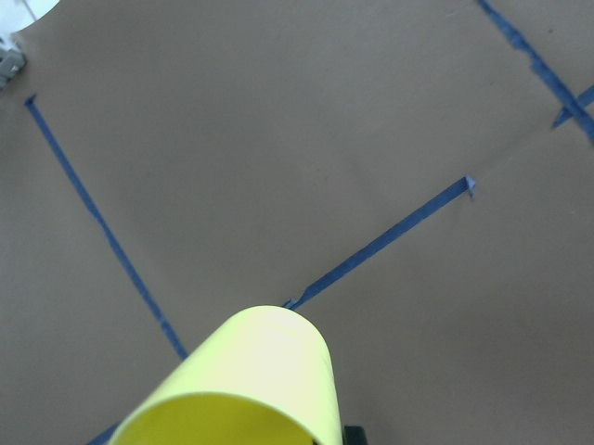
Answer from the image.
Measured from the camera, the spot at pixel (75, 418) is 0.46 m away.
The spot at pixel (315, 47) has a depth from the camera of 0.38 m.
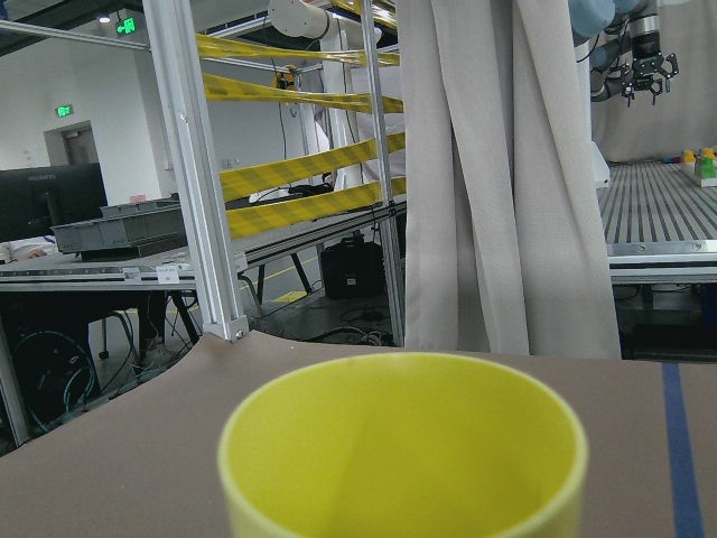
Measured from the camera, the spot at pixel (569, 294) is 0.87 m away.
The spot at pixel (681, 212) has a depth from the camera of 1.12 m.
